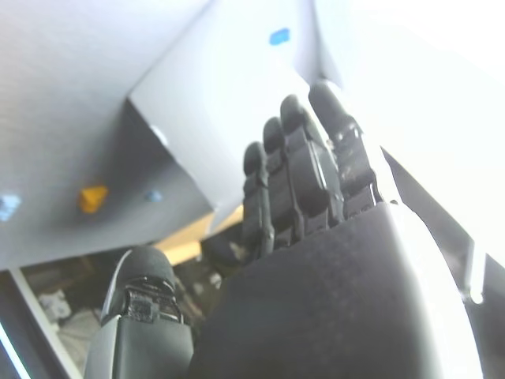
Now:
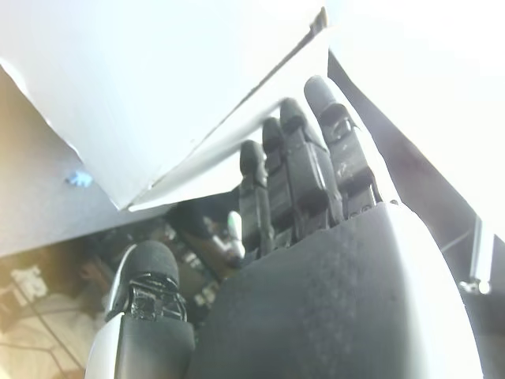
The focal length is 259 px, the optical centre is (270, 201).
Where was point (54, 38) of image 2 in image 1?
[184, 116]
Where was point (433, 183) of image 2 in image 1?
[431, 207]
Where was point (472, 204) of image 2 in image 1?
[464, 224]
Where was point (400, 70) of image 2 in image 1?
[395, 119]
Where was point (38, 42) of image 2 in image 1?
[175, 118]
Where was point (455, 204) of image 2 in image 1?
[451, 225]
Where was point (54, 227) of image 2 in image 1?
[127, 232]
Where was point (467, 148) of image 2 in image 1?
[452, 178]
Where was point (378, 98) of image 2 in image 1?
[381, 138]
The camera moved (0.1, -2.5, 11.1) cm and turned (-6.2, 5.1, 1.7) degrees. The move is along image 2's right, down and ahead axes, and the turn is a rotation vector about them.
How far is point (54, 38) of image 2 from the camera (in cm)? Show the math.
Match in image 1: (184, 116)
Lens distortion: too large to triangulate
Estimated depth: about 13.0 cm
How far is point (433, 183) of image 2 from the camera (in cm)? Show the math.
Match in image 1: (431, 207)
Lens distortion: small
Corrected for the turn = (431, 207) rotated by (6.2, -5.1, -1.7) degrees = (401, 175)
Parallax in x = 401 - 433 = -32 px
Pixels from centre = 401 - 270 = 131 px
Depth = (focal length * move right - pixels from centre * move ahead) / parallax = (259 * 0.1 - 131 * 11.1) / (-32) = (25.9 - 1454.1) / (-32) = -1428.2 / (-32) = 44.6 cm
